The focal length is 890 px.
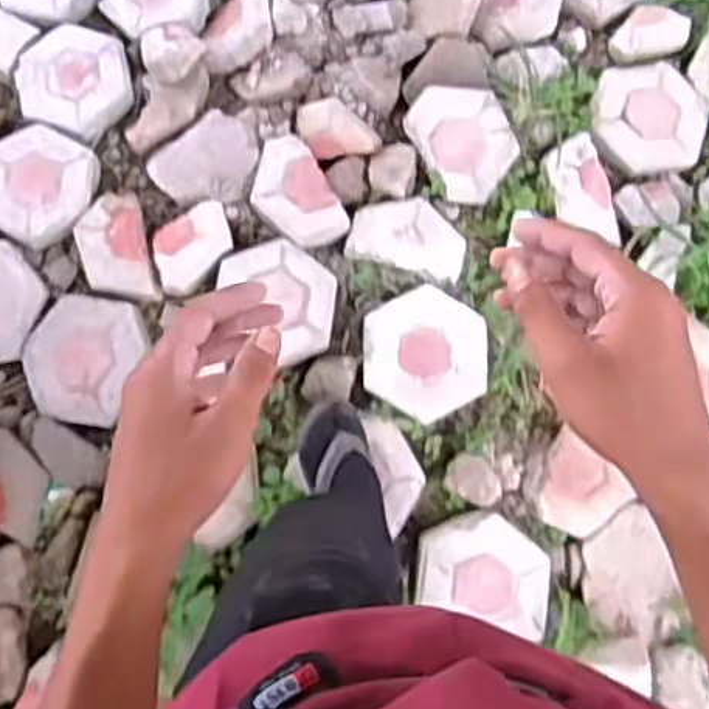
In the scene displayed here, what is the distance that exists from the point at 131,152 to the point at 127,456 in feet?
4.091

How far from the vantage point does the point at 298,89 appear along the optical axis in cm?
157.7

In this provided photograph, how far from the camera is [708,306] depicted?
1475 millimetres

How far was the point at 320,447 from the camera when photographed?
4.691 ft

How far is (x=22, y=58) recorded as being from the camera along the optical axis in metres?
1.570

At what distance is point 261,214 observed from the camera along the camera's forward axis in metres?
1.524

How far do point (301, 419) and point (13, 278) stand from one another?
0.537 meters

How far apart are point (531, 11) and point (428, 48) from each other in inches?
8.05

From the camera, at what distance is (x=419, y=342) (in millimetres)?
1500

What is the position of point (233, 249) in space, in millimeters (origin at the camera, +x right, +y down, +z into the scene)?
(-212, -189, 1530)

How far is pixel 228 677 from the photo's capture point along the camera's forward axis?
1.715 ft

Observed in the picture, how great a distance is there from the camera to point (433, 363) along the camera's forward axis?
1.506m

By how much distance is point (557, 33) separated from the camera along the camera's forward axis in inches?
62.18

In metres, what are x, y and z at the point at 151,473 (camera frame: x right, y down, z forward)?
(-0.096, 0.053, 0.429)

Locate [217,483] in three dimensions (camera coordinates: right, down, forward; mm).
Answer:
(-66, 59, 442)

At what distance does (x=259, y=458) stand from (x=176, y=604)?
10.09 inches
